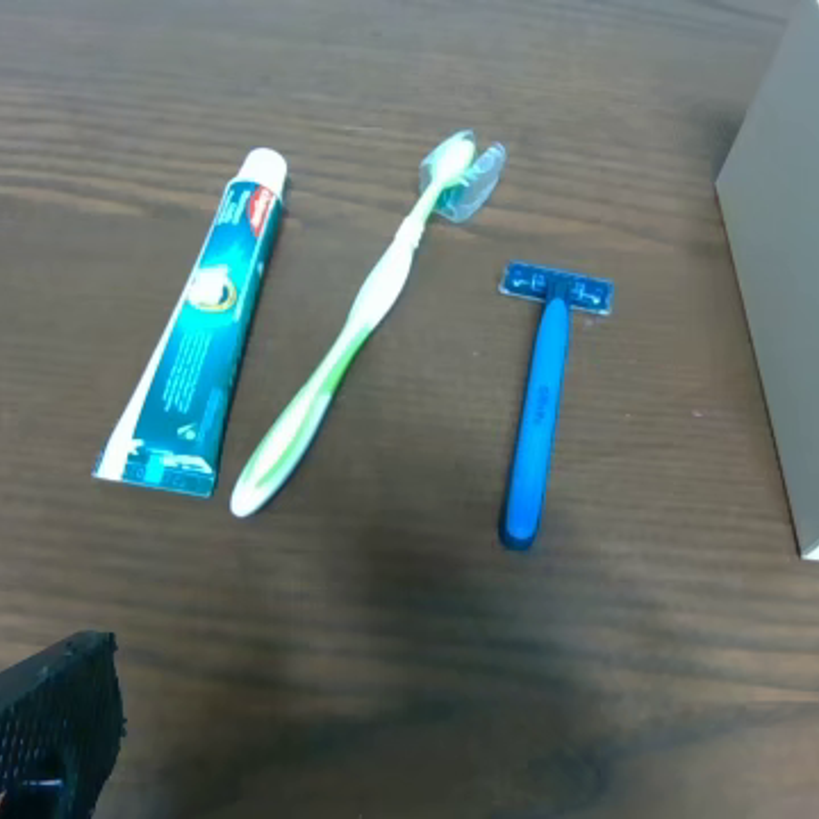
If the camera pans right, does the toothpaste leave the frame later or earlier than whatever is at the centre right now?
earlier
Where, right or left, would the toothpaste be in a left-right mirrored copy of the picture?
right
